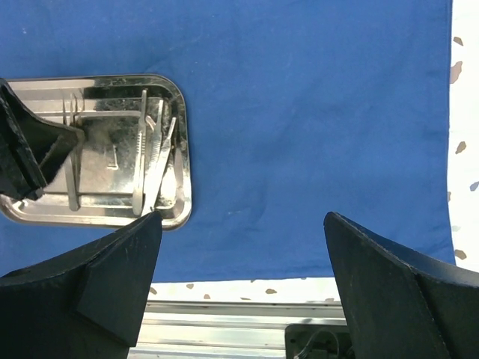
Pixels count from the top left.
Question: Relative distance to fingertips: is the tray at [118, 110] or the blue cloth at [316, 97] closer? Answer in a sentence.
Answer: That's the blue cloth.

